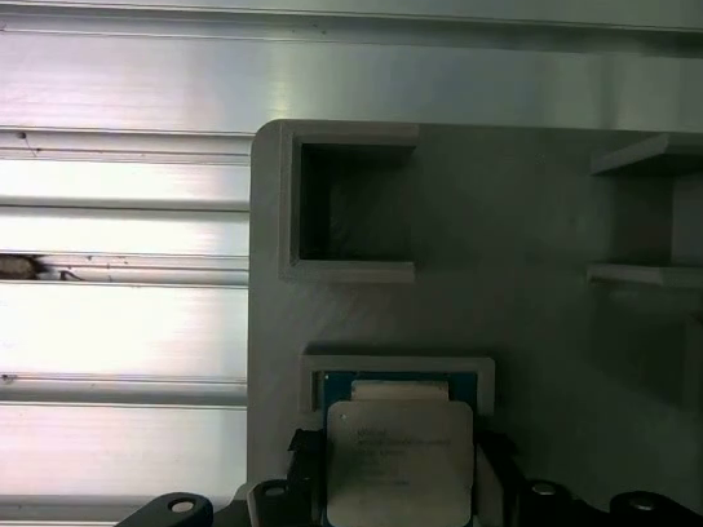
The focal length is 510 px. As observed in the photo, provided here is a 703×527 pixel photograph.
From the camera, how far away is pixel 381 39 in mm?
164

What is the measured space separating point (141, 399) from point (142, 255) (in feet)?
0.156

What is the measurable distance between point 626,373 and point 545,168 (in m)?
0.071

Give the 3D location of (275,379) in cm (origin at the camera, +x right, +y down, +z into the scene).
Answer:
(-2.4, 3.6, 16.2)

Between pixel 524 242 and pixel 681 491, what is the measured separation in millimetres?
98

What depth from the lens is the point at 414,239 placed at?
0.160m

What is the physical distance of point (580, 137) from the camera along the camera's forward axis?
0.158 m

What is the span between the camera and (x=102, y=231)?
0.550ft

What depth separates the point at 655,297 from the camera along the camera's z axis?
0.527 ft

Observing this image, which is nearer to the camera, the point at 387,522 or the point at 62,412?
the point at 387,522

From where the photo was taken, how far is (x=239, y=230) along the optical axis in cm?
16.6

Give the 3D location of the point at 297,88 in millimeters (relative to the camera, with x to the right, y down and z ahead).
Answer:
(-17, -56, 163)

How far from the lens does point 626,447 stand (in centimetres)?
16.3

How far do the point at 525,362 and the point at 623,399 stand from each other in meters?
0.035

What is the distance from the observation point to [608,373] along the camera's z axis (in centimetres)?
16.2

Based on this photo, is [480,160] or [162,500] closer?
[162,500]

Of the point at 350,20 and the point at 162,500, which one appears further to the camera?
the point at 350,20

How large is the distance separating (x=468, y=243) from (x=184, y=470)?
4.68 inches

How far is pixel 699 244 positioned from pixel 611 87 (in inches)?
2.26

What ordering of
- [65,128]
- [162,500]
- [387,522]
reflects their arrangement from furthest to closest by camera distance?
[65,128] > [387,522] > [162,500]

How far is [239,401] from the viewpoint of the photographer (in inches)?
6.66

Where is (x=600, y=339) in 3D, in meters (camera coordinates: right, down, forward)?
(0.080, 0.024, 0.161)

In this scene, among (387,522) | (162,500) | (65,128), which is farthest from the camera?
(65,128)
